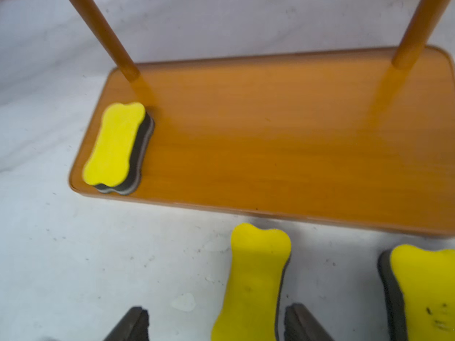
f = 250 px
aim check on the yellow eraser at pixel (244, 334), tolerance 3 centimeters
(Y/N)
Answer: N
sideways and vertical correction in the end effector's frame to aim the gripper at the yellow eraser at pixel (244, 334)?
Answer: Go 16 millimeters right and 44 millimeters down.
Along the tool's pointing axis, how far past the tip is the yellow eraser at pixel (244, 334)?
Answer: Something like 23 millimeters.
